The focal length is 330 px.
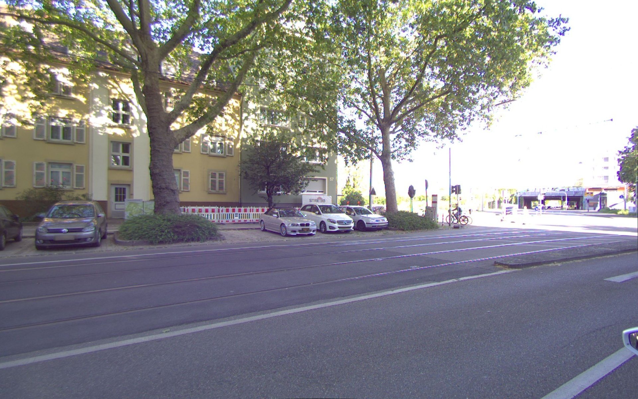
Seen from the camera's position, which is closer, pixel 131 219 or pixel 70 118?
pixel 131 219

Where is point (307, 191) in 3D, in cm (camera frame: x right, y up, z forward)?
(-134, 94, 3121)

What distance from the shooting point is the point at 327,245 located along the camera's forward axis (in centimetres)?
1091

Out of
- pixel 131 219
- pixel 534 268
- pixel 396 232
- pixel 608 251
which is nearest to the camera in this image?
pixel 534 268

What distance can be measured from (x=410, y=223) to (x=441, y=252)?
11.2 m

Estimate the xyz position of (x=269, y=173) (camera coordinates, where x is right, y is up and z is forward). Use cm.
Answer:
(-421, 228, 2675)

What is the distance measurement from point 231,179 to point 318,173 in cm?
843

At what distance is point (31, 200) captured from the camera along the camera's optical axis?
1876 centimetres

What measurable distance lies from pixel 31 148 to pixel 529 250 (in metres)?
27.1

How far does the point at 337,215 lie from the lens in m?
17.7

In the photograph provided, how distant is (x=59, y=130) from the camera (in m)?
21.7

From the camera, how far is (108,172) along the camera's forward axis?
2281 cm

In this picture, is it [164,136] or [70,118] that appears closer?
[164,136]

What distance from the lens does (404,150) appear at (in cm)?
2585

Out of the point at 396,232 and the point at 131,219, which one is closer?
the point at 131,219

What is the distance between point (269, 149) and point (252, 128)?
5.52 m

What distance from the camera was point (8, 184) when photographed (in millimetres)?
20115

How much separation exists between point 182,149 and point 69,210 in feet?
44.8

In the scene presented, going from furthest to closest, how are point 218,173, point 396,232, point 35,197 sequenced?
point 218,173 → point 35,197 → point 396,232

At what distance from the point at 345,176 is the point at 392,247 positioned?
5727 cm

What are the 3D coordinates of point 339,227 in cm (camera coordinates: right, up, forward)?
(97, -135, 1761)

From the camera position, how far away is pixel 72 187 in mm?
21790

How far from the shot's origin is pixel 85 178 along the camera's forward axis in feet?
72.9
